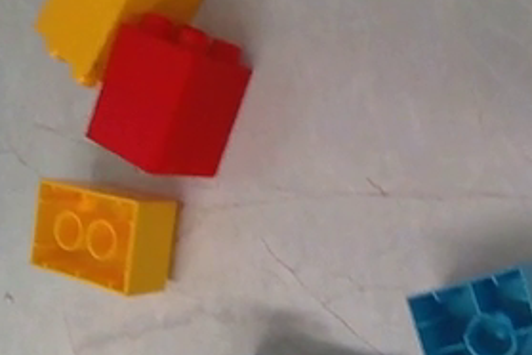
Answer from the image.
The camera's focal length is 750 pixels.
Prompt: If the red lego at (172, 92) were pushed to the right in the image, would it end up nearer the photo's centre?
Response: yes

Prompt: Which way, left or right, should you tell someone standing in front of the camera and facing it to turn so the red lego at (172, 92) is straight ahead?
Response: right

